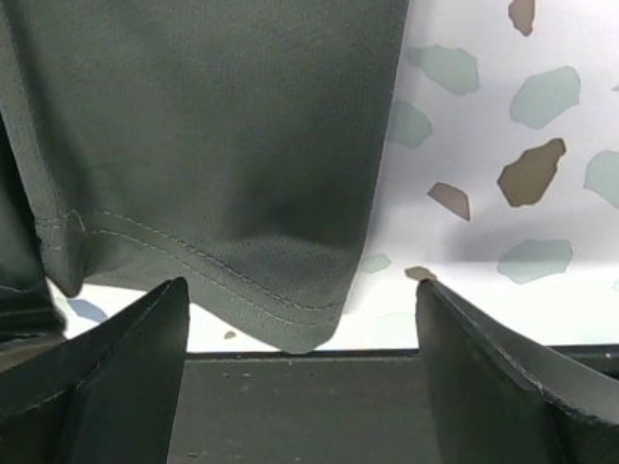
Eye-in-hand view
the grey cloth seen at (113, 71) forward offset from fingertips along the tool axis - 3.6 centimetres
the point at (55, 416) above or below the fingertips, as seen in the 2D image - below
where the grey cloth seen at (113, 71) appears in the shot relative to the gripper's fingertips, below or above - above
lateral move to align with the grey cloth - 4.5 centimetres left
